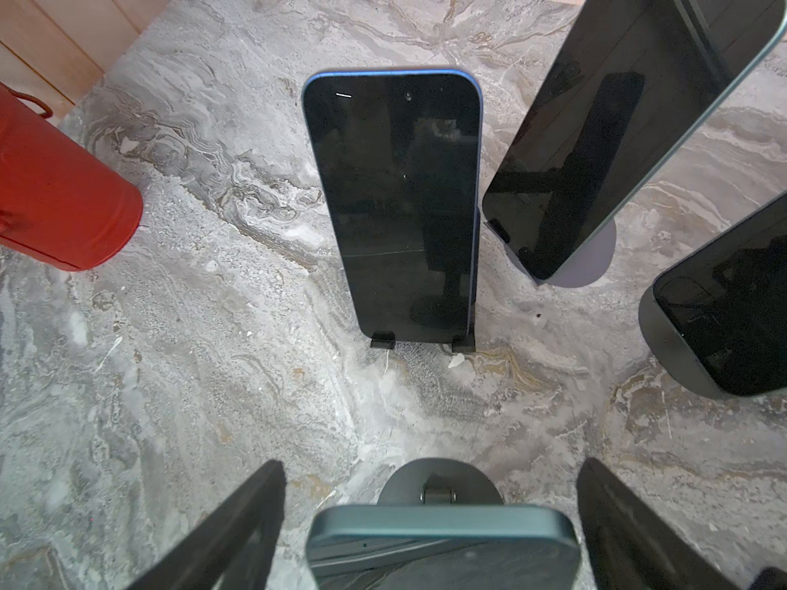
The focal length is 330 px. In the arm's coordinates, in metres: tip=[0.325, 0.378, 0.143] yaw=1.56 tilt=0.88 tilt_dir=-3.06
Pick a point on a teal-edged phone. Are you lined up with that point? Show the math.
Teal-edged phone: at (441, 537)
Where the gripper would land if it went straight down: (449, 456)
Error right in the image ≈ 0.005 m, after correcting for the viewing angle (in raw pixels, the point is left of the landing spot)
Error up in the image ≈ -0.011 m
Image right, in the arm's axes = (cos(yaw), sin(yaw)) = (cos(1.56), sin(1.56)) = (0.011, 1.000)
Image up, in the arm's axes = (-sin(yaw), cos(yaw)) = (-1.000, 0.011)
Move = error right × image right + error up × image up = 0.005 × (0.011, 1.000) + (-0.011) × (-1.000, 0.011) = (0.011, 0.005) m
Goal = tip + move = (0.325, 0.378) + (0.011, 0.005) = (0.336, 0.383) m
Length of the move = √(0.011² + 0.005²) = 0.012 m
Lined up (within 0.02 m)? 0.012 < 0.02, so yes
